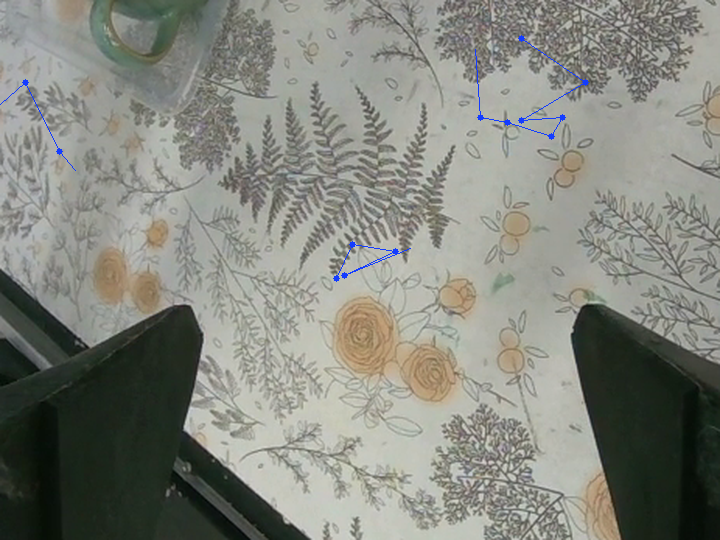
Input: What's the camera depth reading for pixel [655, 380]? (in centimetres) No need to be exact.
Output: It's about 10 centimeters away.
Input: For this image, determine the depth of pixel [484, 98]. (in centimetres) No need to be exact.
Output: Roughly 31 centimeters from the viewpoint.
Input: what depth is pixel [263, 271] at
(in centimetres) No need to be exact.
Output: That's 39 centimeters.
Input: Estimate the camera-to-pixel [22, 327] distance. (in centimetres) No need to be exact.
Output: Maybe 53 centimeters.
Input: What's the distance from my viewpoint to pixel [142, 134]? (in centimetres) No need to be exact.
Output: Around 46 centimeters.
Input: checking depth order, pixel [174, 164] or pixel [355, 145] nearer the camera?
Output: It looks like pixel [355, 145] is nearer.
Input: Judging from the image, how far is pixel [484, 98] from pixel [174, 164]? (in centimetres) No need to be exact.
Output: I'd say 22 centimeters.
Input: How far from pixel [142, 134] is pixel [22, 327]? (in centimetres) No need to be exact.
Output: Around 19 centimeters, point to point.
